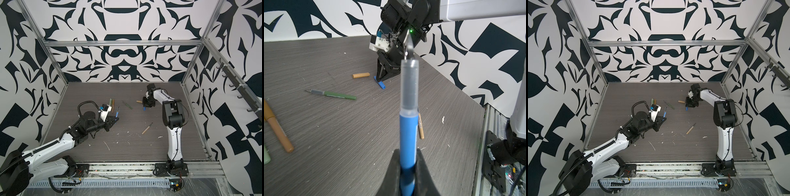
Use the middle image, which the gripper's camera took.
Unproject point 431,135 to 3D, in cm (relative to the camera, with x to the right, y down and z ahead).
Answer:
(11.7, 11.0, 34.4)

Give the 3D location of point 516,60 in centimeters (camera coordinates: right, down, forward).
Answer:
(53.8, -15.5, 42.2)

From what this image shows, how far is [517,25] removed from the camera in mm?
382

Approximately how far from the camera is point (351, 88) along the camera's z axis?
0.364m

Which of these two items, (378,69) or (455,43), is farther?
(455,43)

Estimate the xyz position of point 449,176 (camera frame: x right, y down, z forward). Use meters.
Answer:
(0.144, 0.195, 0.285)

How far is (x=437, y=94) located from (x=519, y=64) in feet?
1.238

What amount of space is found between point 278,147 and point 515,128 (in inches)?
21.54

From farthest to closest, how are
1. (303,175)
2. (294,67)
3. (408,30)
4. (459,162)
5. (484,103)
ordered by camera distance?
(484,103), (294,67), (459,162), (408,30), (303,175)

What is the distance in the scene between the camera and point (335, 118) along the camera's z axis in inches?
11.63

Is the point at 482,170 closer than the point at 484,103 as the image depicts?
Yes

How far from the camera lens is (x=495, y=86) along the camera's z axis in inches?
20.21

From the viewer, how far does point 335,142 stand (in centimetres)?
26.4

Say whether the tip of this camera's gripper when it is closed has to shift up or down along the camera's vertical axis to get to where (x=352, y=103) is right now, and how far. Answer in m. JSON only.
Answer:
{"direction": "up", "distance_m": 0.034}

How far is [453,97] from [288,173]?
56.5 centimetres

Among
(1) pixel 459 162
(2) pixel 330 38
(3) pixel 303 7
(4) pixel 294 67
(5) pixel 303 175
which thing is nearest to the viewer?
(5) pixel 303 175

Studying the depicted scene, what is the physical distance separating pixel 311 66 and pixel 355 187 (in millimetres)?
347

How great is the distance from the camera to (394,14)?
282 millimetres

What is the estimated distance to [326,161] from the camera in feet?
0.789

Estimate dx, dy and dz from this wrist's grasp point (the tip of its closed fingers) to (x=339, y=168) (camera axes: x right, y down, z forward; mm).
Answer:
(-120, 84, 143)

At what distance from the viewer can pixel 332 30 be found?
0.516 meters

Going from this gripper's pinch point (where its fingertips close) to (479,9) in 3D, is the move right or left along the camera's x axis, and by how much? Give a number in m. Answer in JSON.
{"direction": "right", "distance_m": 0.157}

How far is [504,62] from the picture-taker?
453 mm

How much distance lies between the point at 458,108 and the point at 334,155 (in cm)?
47.3

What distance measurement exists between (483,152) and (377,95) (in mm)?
410

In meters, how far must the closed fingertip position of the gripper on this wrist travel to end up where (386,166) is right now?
0.195

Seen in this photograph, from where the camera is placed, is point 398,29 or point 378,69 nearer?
point 398,29
